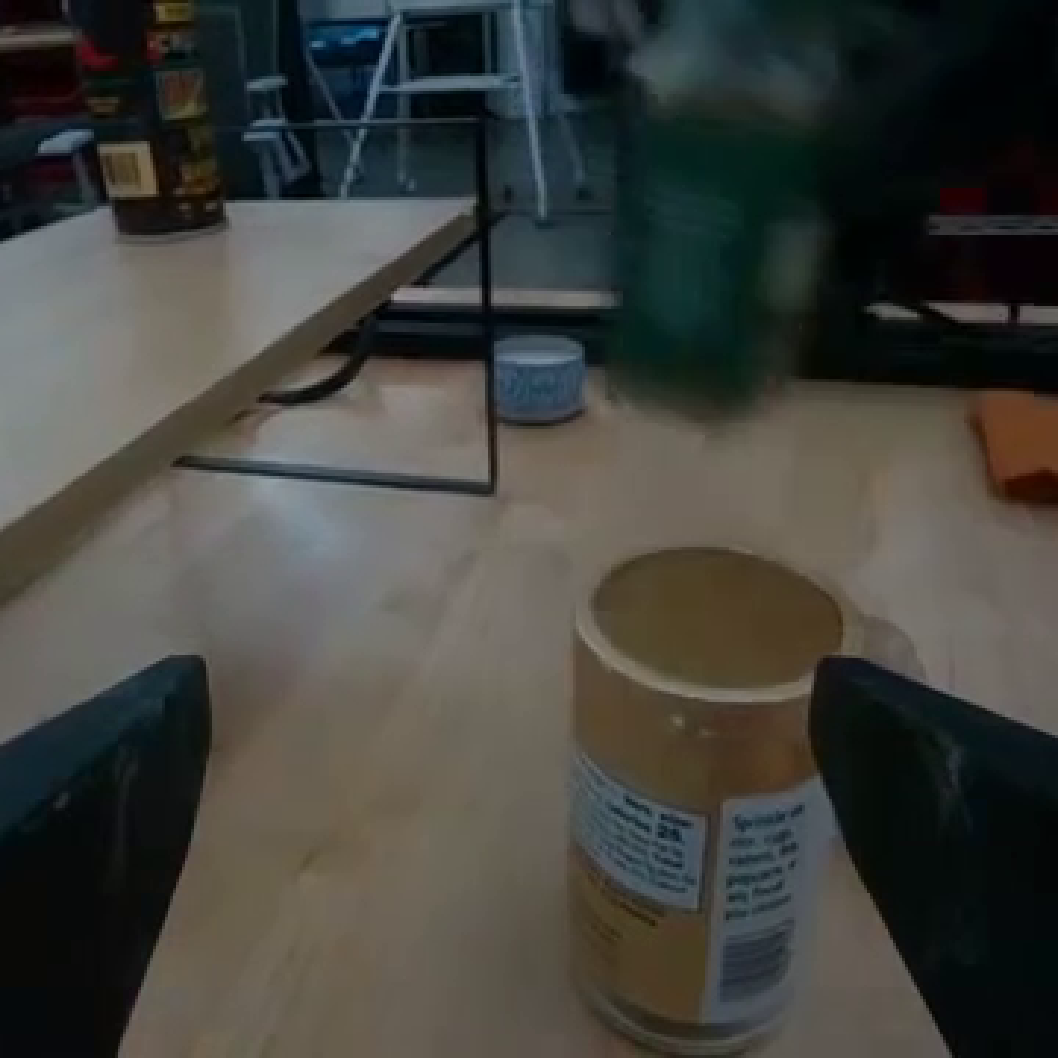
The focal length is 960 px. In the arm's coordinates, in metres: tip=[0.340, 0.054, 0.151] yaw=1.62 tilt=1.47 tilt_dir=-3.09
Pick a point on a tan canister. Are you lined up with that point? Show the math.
Tan canister: at (703, 794)
Going straight down, the gripper lands: below the image
Offset right in the image ≈ 0.042 m
Offset up in the image ≈ 0.057 m
Image right, in the arm's axes = (cos(yaw), sin(yaw)) = (cos(1.62), sin(1.62)) = (-0.049, 0.999)
Image up, in the arm's axes = (-sin(yaw), cos(yaw)) = (-0.999, -0.049)
Move = offset right × image right + offset up × image up = 0.042 × (-0.049, 0.999) + 0.057 × (-0.999, -0.049) = (-0.059, 0.039) m
Goal = tip + move = (0.340, 0.054) + (-0.059, 0.039) = (0.281, 0.093) m
Length of the move = √((-0.059)² + 0.039²) = 0.071 m
Lined up (within 0.02 m)? 0.071 ≥ 0.02, so no
